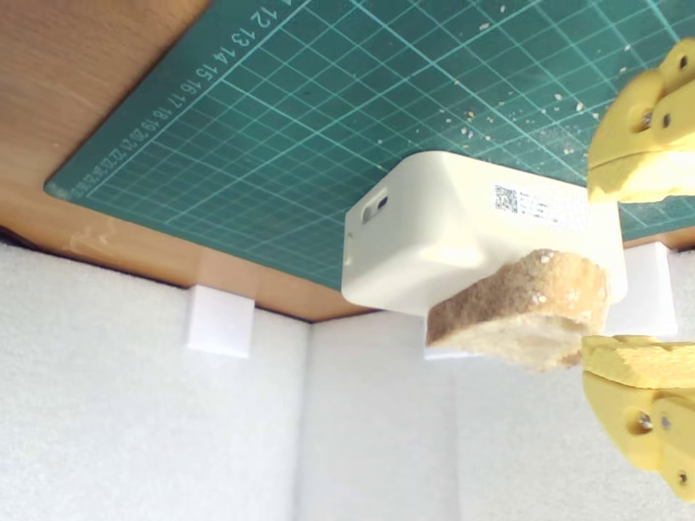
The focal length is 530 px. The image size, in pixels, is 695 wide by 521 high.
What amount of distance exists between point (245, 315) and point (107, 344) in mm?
153

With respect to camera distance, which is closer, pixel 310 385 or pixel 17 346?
pixel 17 346

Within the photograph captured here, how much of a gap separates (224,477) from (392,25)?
48.7 centimetres

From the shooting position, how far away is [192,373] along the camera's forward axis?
1.811 feet

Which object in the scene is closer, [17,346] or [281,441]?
[17,346]

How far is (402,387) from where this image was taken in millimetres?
553

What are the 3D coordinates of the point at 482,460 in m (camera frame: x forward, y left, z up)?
(0.468, -0.114, -0.170)

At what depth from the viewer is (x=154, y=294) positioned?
1.772ft

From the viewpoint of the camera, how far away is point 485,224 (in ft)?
0.958

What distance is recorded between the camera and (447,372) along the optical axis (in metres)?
0.521

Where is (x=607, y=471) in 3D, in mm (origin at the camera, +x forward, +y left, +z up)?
(399, -184, -150)

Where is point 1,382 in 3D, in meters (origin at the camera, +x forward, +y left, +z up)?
(0.429, 0.290, -0.103)

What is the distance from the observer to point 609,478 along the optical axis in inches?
15.59

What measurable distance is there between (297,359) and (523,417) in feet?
0.949

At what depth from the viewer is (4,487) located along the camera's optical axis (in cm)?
41.3

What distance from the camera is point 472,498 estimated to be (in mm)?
465

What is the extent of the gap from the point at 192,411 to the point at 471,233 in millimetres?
381

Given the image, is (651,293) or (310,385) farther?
(310,385)

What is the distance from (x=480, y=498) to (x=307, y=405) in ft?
0.799

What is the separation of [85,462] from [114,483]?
1.35 inches

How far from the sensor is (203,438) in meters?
0.546
